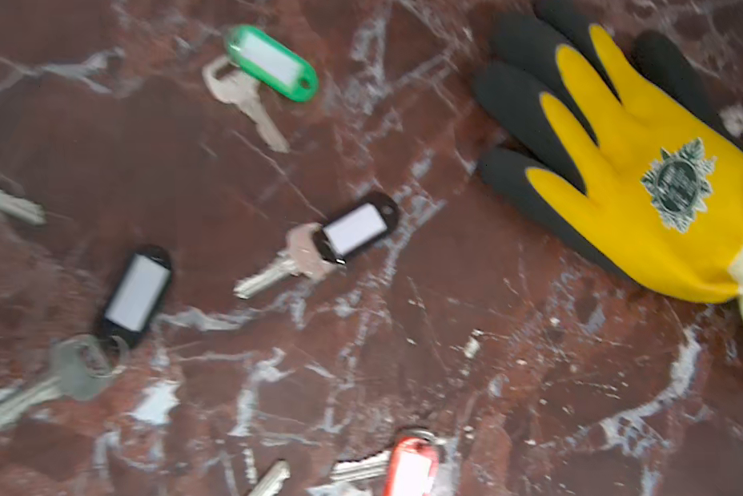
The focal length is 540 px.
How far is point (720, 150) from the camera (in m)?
0.287
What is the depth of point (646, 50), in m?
0.315
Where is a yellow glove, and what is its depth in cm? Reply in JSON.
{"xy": [643, 187], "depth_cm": 28.2}
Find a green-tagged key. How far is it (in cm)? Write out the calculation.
Position in the image: (259, 54)
Endpoints: (228, 34), (314, 92)
Apparent span = √((314 − 228)² + (92 − 34)²) = 104 px
Actual span ≈ 5.0 cm
Distance from the camera = focal length × actual span / apparent span = 540 × 5.0 / 104 = 26.0 cm
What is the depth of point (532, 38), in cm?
27.6
